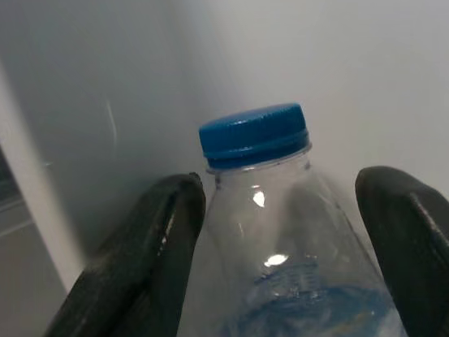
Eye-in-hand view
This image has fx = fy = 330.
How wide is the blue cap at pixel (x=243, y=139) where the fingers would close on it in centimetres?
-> 1.4 cm
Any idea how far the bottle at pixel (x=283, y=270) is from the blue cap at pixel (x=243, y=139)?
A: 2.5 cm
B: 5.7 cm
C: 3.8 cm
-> C
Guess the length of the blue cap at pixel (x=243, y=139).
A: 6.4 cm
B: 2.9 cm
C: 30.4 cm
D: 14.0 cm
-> B
